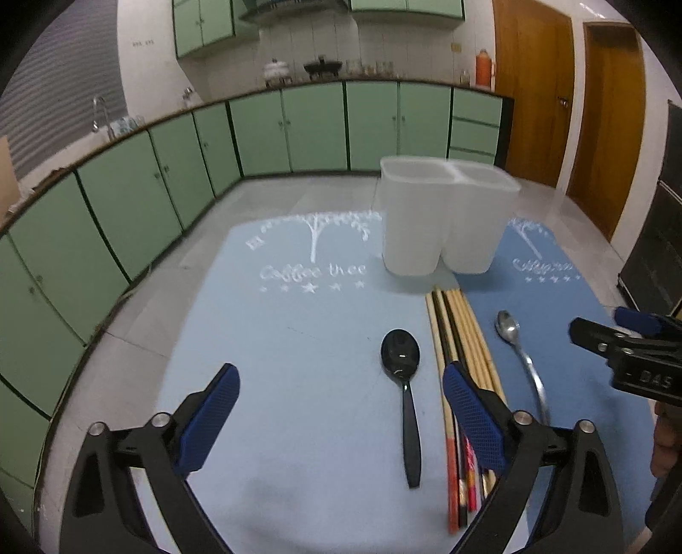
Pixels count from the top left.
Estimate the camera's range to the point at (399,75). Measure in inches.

~62.5 in

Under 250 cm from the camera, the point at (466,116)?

Yes

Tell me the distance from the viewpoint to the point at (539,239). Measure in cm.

~35.0 cm

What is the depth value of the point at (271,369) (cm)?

~22.6 cm

